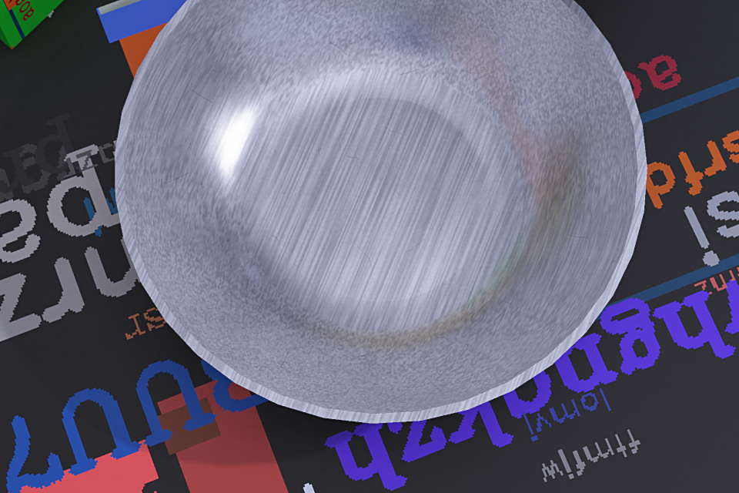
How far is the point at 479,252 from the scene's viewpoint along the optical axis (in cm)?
57.5

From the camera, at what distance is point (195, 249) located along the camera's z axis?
56.2 centimetres

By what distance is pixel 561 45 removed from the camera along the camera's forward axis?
570 mm

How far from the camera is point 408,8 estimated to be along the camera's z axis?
0.587 metres

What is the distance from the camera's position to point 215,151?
1.897 ft

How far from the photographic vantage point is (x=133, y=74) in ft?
1.968

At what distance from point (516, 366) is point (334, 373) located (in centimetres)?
5.9

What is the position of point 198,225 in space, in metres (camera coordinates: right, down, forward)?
(-0.057, -0.007, 0.567)

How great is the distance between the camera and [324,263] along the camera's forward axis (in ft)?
1.884

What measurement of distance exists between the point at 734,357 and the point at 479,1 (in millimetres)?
148

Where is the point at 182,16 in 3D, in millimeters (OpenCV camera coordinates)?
(-62, -76, 562)

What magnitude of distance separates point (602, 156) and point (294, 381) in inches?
4.98

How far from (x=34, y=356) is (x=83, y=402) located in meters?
0.024

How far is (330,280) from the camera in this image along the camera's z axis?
0.573 metres

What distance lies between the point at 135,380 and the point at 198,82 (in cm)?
10.2

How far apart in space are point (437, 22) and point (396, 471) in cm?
15.5

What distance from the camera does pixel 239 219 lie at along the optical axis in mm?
577

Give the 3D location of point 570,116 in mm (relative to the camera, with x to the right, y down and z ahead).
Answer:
(68, -44, 572)
